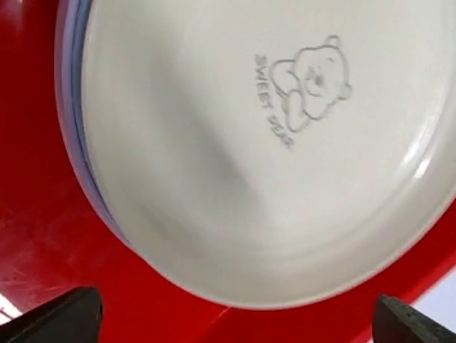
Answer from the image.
Prompt: Please report the left/right offset of the plate located at (220, 174) from the gripper.
Response: That's 0.8 centimeters left.

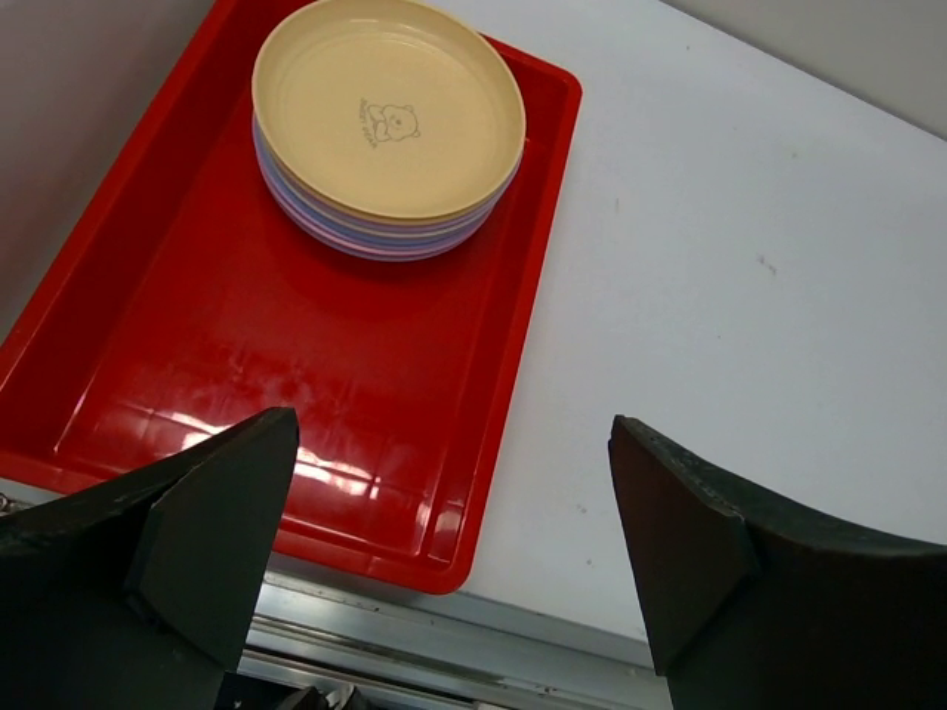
Prompt: Please report the left/right offset of the cream plate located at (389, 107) from the gripper.
Response: That's 6.1 centimeters left.

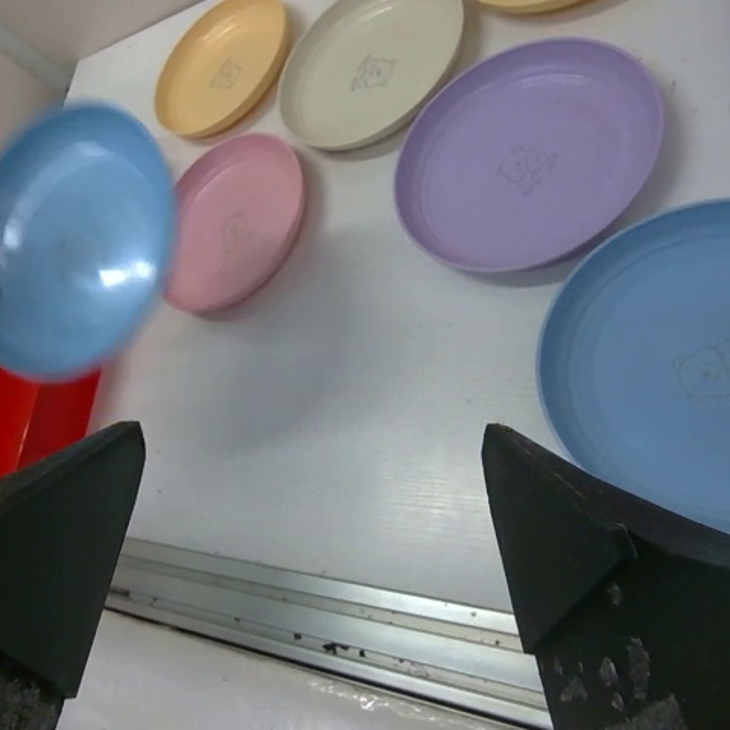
Prompt: Please report the left/right offset of the faint bear sketch located at (526, 166) from the gripper.
Response: That's 15.4 centimeters right.

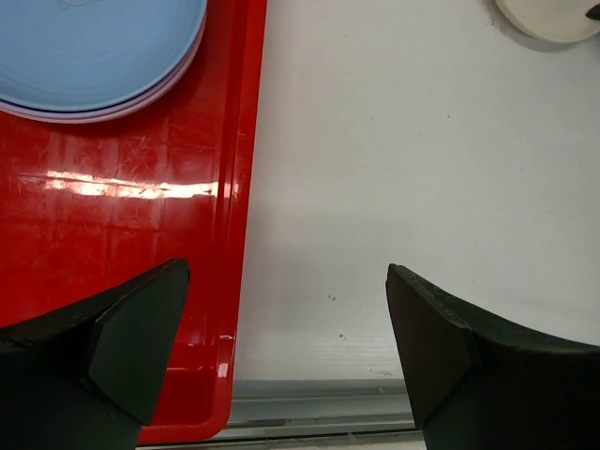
Prompt: Please report the left/right offset of the blue plate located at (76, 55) from the gripper.
Response: That's 15.5 centimeters left.

